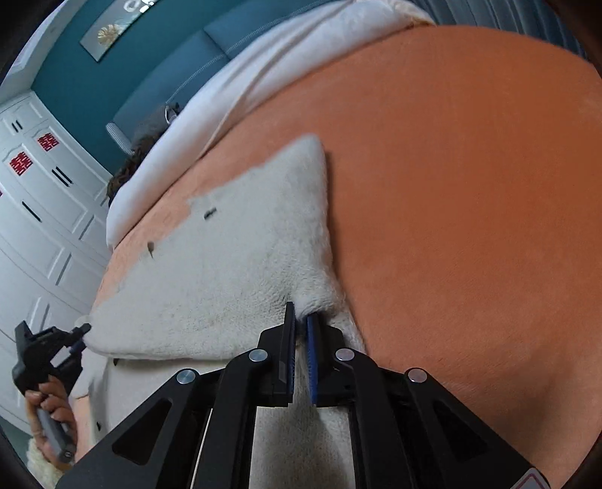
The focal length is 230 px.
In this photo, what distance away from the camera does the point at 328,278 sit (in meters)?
0.121

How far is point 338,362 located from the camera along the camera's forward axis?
75 millimetres

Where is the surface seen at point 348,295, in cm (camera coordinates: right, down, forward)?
(2.3, 2.2, 11.7)

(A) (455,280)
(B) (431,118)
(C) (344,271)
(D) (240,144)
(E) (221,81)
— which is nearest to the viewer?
(A) (455,280)

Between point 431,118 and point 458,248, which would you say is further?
point 431,118

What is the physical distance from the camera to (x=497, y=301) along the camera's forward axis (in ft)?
0.232

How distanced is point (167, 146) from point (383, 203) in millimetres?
707

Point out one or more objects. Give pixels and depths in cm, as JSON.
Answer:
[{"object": "orange bed", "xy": [470, 188], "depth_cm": 10.6}]

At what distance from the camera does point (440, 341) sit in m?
0.078

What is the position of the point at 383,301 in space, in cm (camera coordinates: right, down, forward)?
(3.8, 2.3, 10.4)

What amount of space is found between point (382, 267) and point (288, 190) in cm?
10.3

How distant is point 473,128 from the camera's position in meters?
0.126

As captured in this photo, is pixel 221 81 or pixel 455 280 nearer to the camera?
pixel 455 280

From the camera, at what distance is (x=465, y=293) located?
3.23 inches

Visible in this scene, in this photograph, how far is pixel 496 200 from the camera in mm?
93

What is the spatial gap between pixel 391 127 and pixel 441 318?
0.563 ft

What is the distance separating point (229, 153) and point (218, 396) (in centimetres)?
43.5

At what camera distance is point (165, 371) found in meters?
0.156
